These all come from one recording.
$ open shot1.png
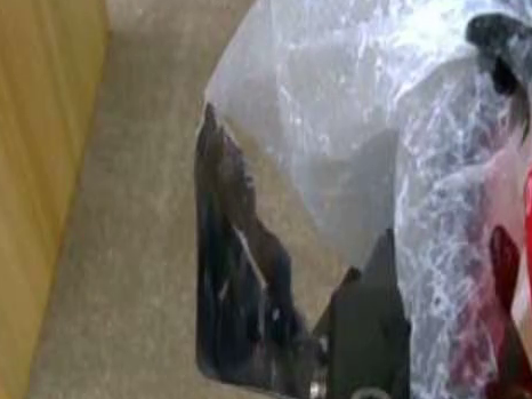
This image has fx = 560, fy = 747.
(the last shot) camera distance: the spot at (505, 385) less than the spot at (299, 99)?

yep

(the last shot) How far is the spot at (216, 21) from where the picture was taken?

Approximately 743 millimetres.

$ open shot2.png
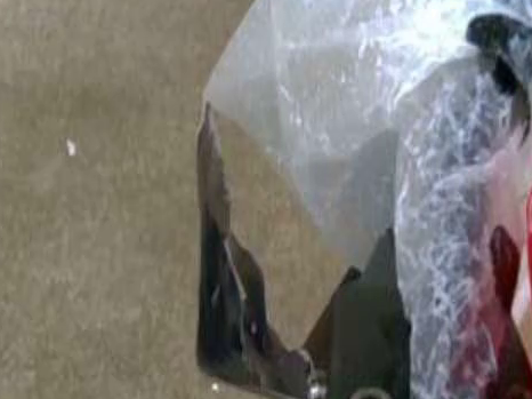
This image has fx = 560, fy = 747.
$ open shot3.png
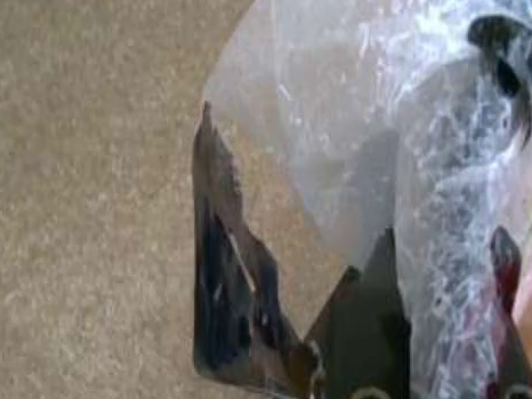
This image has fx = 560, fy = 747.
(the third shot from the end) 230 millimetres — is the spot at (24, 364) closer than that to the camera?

nope

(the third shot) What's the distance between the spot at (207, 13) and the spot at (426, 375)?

Best guess: 468 millimetres.

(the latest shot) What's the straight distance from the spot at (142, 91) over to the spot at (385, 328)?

Straight line: 416 millimetres.

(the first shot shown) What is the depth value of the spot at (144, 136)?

Roughly 620 millimetres.

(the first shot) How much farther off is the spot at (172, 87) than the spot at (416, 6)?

Estimated 541 millimetres.

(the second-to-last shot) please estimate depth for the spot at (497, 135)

I'd estimate 110 millimetres.

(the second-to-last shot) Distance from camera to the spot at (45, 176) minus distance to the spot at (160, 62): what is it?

Estimated -104 millimetres.

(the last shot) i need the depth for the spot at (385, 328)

Close to 114 millimetres.

